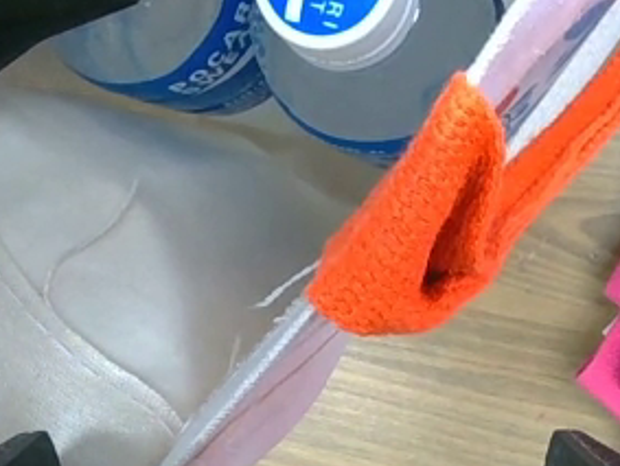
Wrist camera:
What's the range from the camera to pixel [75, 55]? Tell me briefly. 226 millimetres.
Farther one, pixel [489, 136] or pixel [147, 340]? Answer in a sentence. Pixel [147, 340] lies farther out.
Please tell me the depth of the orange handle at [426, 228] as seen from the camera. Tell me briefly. 121 millimetres, roughly.
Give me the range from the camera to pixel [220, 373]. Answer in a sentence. The depth is 181 millimetres.
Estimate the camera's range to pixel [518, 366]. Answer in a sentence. The depth is 366 millimetres.
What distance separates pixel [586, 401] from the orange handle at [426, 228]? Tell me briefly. Somewhere around 268 millimetres.
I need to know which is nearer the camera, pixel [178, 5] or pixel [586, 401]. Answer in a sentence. The closer one is pixel [178, 5].
